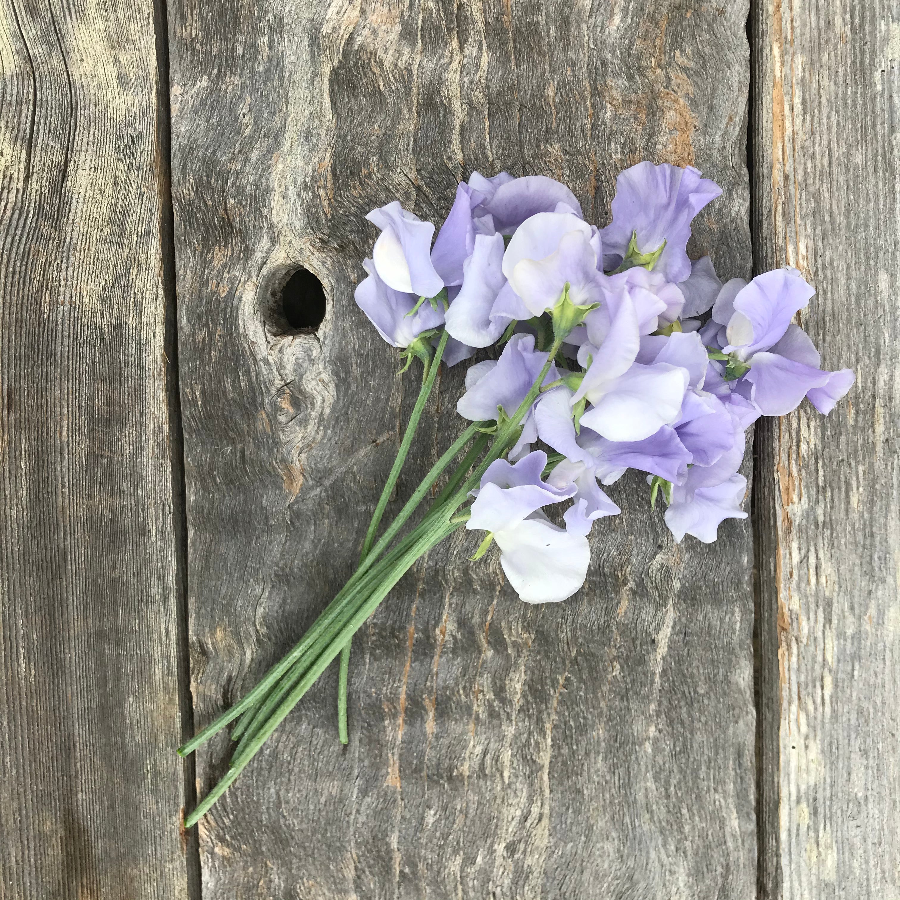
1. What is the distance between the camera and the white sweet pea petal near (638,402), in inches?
10.6 in
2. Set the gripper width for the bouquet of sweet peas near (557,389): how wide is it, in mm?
148 mm
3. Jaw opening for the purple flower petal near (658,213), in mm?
30 mm
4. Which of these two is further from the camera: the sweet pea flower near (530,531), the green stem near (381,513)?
The green stem
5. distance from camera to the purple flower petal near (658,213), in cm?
30.6 cm
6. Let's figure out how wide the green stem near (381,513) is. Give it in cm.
0.3 cm
